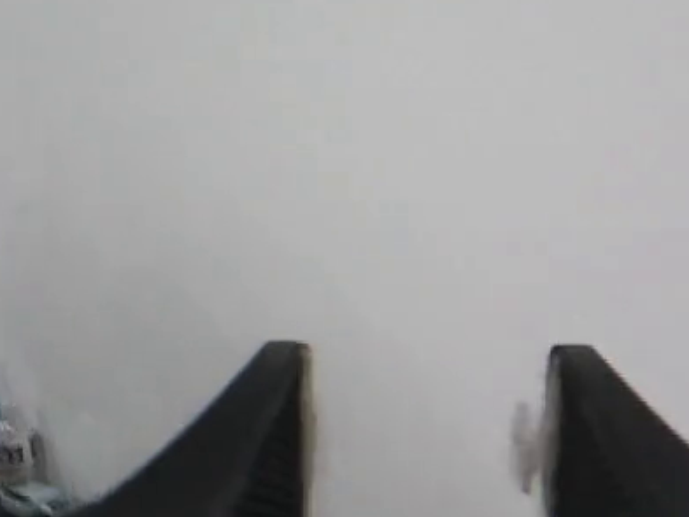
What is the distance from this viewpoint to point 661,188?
43.4 centimetres

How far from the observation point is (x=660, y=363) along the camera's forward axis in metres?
0.448

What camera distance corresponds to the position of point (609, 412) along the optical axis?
0.320 ft

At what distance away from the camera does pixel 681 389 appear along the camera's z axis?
1.461 ft

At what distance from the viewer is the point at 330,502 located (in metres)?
0.566

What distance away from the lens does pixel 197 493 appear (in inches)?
3.28

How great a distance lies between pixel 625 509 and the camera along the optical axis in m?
0.084

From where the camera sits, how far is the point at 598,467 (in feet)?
0.303

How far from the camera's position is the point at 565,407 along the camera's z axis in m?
0.105
